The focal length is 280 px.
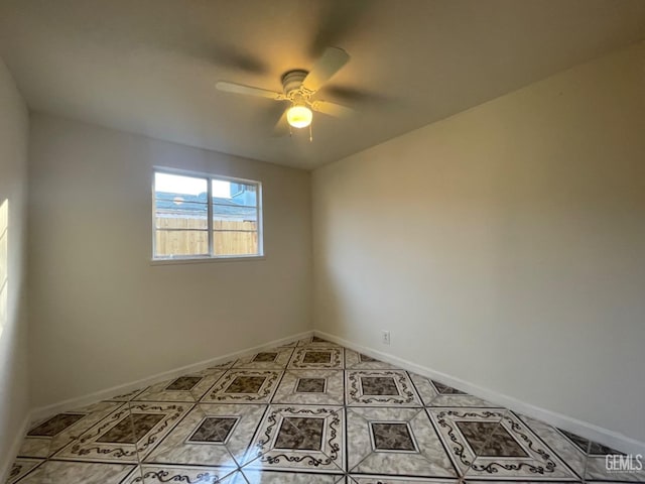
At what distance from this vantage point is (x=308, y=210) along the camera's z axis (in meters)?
3.83

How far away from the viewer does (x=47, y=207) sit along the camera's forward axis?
2.13 m

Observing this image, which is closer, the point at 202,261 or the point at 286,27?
the point at 286,27

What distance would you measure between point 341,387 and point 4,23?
308 centimetres

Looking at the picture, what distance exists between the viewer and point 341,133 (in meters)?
2.66

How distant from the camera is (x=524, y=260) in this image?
6.54 ft

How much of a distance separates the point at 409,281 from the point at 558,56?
1.92 metres

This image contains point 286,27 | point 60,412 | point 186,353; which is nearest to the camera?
point 286,27

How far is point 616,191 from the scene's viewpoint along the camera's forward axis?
1.64 metres

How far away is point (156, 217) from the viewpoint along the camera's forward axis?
2686mm

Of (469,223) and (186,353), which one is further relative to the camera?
(186,353)

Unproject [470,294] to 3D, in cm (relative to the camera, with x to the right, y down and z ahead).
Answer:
(123, 44, 229)

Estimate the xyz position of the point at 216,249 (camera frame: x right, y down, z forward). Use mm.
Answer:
(-1186, 84, 3076)

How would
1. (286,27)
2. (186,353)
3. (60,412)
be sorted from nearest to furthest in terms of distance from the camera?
(286,27)
(60,412)
(186,353)

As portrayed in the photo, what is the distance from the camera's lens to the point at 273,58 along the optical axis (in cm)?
159

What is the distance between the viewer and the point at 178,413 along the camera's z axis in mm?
2117

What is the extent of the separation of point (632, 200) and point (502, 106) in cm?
101

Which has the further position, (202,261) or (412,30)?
(202,261)

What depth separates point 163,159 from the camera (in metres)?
2.68

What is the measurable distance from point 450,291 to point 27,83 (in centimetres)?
340

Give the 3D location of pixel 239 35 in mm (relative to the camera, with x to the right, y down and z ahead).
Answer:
(-429, -1064, 1423)

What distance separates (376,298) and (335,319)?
2.49 feet

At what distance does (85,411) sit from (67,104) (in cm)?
234
